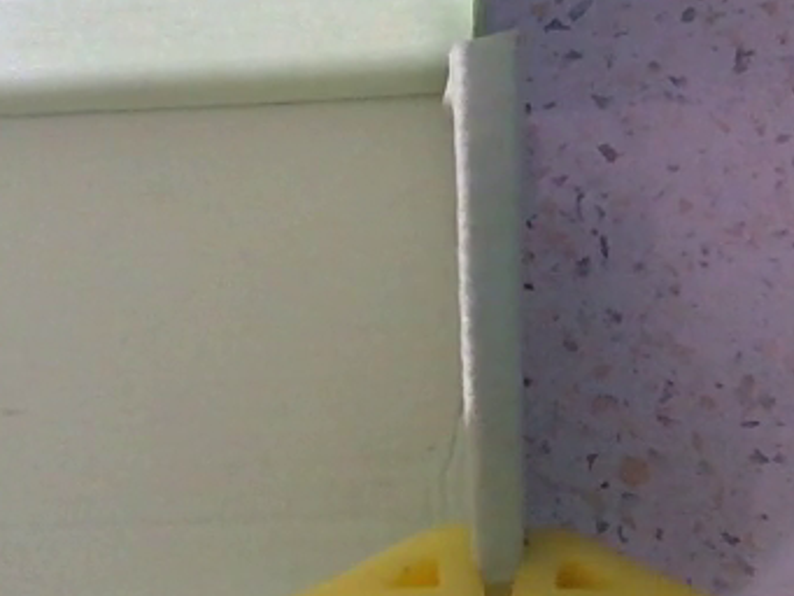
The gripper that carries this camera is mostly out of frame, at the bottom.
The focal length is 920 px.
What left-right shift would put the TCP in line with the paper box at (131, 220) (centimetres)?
For the paper box at (131, 220): 5.1 cm to the left.

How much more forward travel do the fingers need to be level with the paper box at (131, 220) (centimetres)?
About 4.6 cm, forward only.

